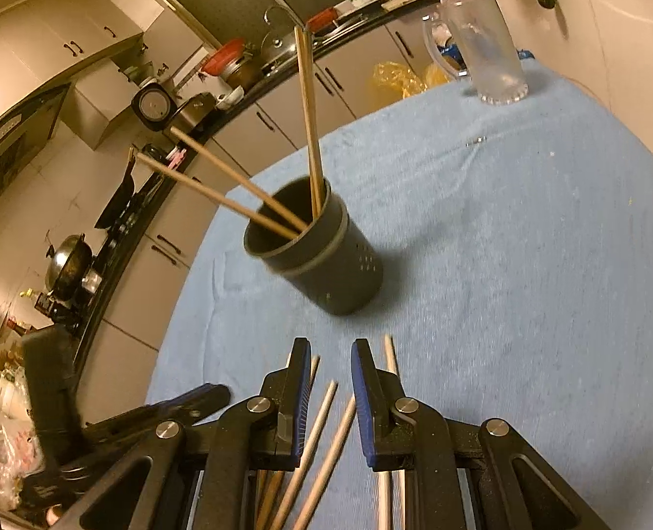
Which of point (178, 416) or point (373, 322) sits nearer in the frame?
point (178, 416)

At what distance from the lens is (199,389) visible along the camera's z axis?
22.0 cm

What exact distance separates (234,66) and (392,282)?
175.1cm

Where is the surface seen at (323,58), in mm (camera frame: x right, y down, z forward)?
(-16, -926, 1107)

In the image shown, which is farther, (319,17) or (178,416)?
(319,17)

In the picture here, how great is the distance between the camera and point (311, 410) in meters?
0.222

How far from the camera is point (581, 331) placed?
0.447ft

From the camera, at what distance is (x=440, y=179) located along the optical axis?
0.950 feet

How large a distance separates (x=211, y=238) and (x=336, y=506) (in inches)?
19.97

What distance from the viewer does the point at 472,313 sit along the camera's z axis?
195mm

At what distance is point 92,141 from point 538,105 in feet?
6.471

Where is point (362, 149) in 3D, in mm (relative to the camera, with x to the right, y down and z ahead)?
(53, -169, 415)

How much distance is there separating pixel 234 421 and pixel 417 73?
1.445 meters

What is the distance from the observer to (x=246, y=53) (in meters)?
1.401

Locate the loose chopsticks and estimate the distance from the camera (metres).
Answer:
[319,424], 0.206 metres

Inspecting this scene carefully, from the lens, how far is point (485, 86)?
0.990 feet

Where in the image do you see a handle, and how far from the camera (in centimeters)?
(430, 40), 30.3 centimeters

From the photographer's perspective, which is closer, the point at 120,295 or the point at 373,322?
the point at 373,322

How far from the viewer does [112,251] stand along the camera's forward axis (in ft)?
3.422
